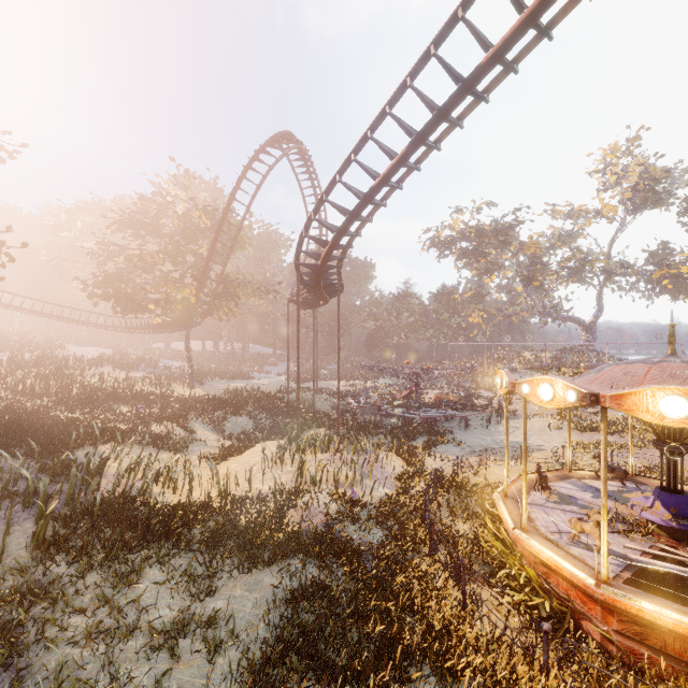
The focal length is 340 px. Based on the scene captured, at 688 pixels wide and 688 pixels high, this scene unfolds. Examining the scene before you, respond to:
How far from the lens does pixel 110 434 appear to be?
639 inches

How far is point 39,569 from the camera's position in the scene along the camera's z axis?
6.91 m

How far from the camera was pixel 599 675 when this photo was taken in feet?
20.3

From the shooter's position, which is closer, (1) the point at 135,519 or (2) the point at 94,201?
(1) the point at 135,519

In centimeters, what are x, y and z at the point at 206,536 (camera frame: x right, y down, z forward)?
(-374, 527, 939)

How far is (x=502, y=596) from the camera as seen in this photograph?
859 cm

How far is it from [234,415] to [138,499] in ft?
43.6

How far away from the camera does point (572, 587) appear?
7.25 m

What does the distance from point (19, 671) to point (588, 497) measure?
13.1 metres

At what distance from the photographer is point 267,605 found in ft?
23.1

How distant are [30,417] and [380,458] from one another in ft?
56.4

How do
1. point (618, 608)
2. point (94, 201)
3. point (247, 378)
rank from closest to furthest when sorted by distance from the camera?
point (618, 608)
point (247, 378)
point (94, 201)

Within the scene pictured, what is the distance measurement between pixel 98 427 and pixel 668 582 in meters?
22.0

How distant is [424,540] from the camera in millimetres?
10758

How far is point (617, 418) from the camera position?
26203 mm

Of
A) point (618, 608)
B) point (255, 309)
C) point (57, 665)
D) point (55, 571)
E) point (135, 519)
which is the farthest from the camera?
point (255, 309)

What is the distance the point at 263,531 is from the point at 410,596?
405cm

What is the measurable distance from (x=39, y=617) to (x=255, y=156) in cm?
2757

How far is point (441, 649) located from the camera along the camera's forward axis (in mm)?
6273

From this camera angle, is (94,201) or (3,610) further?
(94,201)

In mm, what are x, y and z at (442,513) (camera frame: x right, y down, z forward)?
(3623, 6237, 12672)

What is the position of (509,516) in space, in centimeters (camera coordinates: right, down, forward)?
(426, 446, 888)

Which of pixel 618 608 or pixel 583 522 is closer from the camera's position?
pixel 618 608
